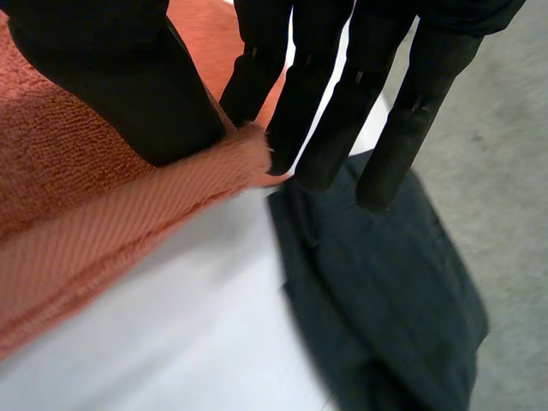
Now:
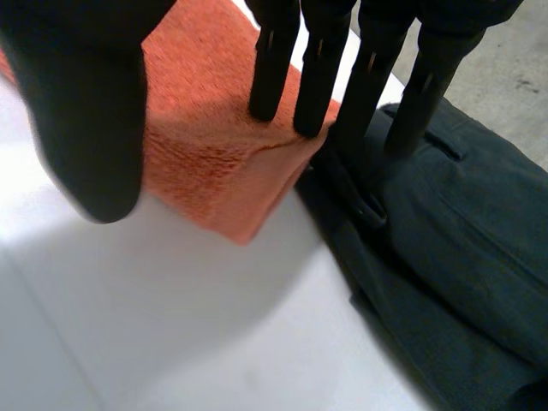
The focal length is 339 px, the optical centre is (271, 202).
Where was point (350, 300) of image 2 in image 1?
[282, 287]
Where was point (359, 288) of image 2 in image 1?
[289, 281]
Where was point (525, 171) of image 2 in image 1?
[418, 233]
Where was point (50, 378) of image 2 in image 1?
[108, 302]
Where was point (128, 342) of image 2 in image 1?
[147, 291]
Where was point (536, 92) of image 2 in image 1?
[484, 149]
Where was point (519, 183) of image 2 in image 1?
[409, 242]
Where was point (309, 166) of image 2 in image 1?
[280, 190]
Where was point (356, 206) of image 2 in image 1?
[302, 230]
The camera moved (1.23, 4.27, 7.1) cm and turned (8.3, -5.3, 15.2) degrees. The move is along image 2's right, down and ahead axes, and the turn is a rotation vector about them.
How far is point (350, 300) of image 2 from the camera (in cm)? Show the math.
Same point in image 1: (282, 287)
Lens distortion: small
Corrected for the turn = (282, 287) rotated by (-8.3, 5.3, -15.2) degrees = (345, 332)
Disparity in y = 332 - 300 = 32 px
Pixels from centre = 332 - 202 = 130 px
Depth = (focal length * move down - pixels from centre * move ahead) / disparity = (339 * 4.27 - 130 * 7.1) / 32 = (1447.53 - 923) / 32 = 524.53 / 32 = 16.4 cm
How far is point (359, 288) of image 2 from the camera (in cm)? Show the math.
Same point in image 1: (289, 281)
Lens distortion: small
Corrected for the turn = (289, 281) rotated by (-8.3, 5.3, -15.2) degrees = (350, 323)
Disparity in y = 323 - 288 = 35 px
Pixels from centre = 323 - 202 = 121 px
Depth = (focal length * move down - pixels from centre * move ahead) / disparity = (339 * 4.27 - 121 * 7.1) / 35 = (1447.53 - 859.1) / 35 = 588.43 / 35 = 16.8 cm
